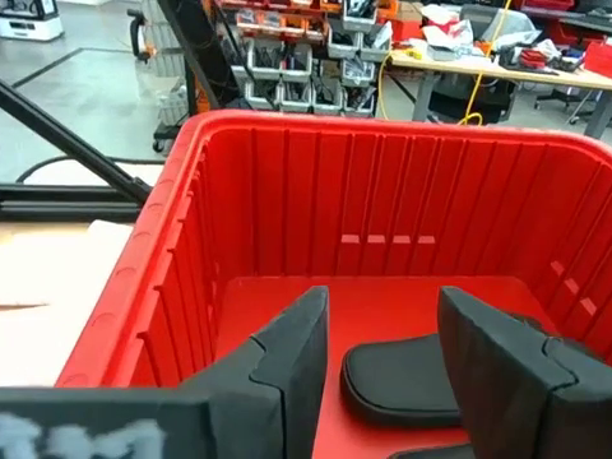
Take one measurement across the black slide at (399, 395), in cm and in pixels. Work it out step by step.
Real span ≈ 7.6 cm
Edge pixels: (392, 342), (403, 426)
Apparent span = √((403 − 392)² + (426 − 342)²) = 85 px
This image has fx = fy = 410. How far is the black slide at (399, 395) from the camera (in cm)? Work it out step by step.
Distance = focal length × real span ÷ apparent span = 410 × 7.6 ÷ 85 = 36.7 cm
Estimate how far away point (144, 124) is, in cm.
288.9
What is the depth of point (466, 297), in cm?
9.5
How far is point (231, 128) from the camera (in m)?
0.389
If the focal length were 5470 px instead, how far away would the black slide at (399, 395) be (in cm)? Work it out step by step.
Distance = focal length × real span ÷ apparent span = 5470 × 7.6 ÷ 85 = 489.1 cm
